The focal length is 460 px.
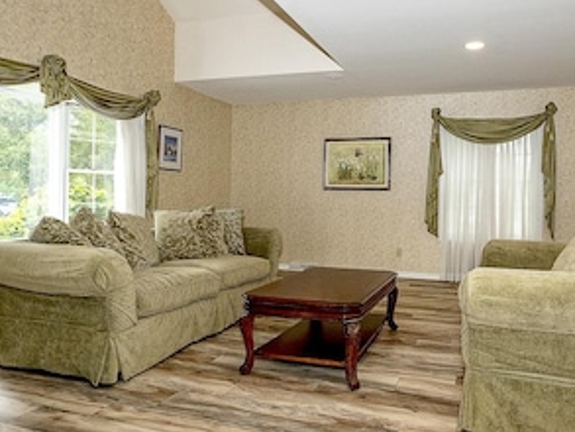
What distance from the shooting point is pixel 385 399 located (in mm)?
2247

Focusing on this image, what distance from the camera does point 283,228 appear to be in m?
6.38

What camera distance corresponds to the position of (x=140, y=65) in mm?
4883

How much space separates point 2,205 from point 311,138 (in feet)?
11.5

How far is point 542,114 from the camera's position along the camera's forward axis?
16.3 feet

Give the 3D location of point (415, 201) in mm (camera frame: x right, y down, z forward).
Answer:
(1661, -189, 5686)

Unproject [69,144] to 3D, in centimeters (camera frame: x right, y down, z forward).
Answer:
(-182, -62, 429)

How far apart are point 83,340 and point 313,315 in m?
1.20

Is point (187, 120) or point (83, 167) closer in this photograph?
point (83, 167)

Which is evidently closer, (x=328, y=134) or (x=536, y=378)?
(x=536, y=378)

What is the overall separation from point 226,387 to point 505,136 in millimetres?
4276

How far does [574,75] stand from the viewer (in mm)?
4463

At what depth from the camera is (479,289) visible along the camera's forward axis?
171cm

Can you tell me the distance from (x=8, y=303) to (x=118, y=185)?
212cm

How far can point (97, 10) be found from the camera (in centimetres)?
440

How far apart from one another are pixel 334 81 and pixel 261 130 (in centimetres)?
164

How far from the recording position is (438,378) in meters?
2.49

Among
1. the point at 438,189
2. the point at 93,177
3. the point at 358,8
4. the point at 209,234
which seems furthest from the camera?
the point at 438,189

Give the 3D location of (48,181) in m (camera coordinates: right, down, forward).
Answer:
(-1.95, -0.29, 4.19)

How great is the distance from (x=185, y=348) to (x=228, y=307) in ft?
1.58

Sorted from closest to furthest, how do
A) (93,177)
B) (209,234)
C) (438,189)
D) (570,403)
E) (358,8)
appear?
(570,403), (358,8), (209,234), (93,177), (438,189)

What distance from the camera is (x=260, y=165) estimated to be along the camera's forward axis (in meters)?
6.45

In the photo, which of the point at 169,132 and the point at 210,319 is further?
the point at 169,132
